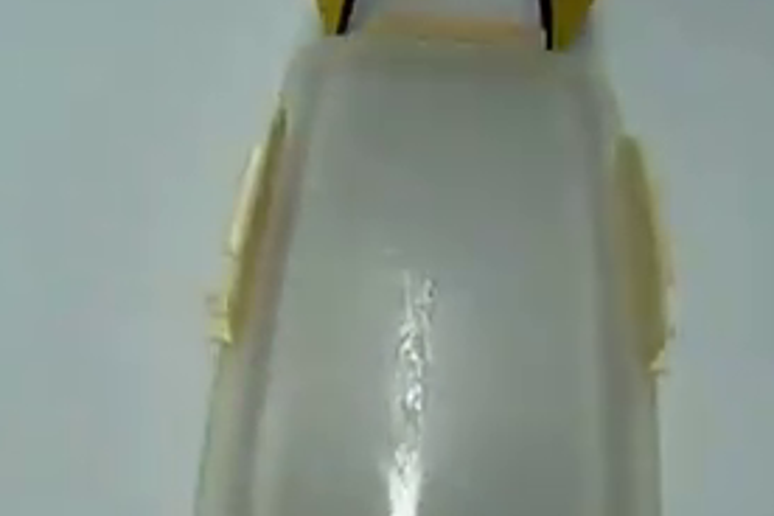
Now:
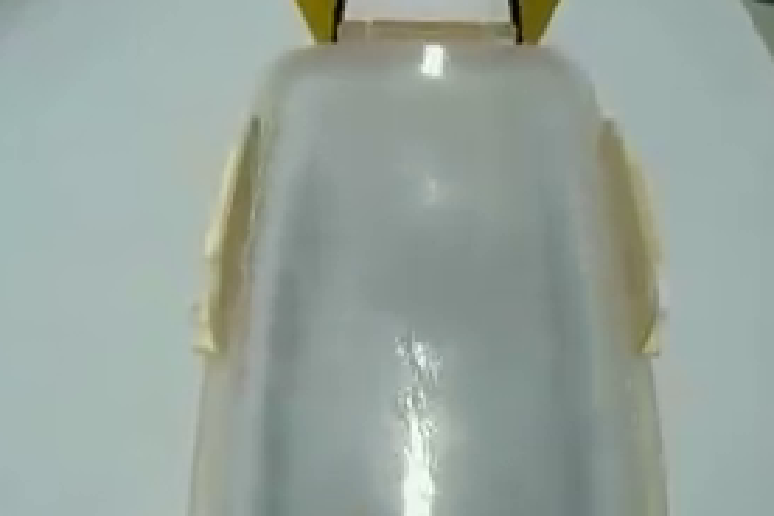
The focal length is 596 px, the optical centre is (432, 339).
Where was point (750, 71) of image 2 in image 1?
out of view
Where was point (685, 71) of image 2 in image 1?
out of view
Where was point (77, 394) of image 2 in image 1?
out of view
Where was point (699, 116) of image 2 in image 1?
out of view
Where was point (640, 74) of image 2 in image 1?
out of view
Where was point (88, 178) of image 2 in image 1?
out of view
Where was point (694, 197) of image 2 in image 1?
out of view
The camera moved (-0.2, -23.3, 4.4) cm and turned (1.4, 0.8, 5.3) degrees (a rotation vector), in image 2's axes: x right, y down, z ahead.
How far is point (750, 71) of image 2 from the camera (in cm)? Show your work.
Same point in image 1: out of view, so can't triangulate
Estimated depth ≈ 28.9 cm
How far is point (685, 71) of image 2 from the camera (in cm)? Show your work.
Same point in image 1: out of view, so can't triangulate
Estimated depth ≈ 28.3 cm
